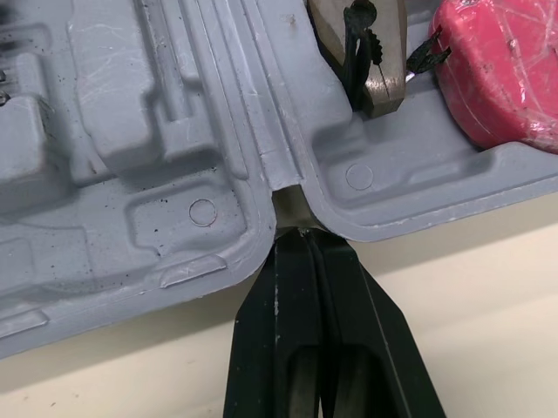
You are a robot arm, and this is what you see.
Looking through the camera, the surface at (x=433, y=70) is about 10.8 cm away.
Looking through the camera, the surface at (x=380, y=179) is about 9.9 cm away.
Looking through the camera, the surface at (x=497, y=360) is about 9.6 cm away.
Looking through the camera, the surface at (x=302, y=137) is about 9.1 cm away.
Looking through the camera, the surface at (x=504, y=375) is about 9.6 cm away.
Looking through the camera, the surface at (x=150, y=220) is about 9.5 cm away.
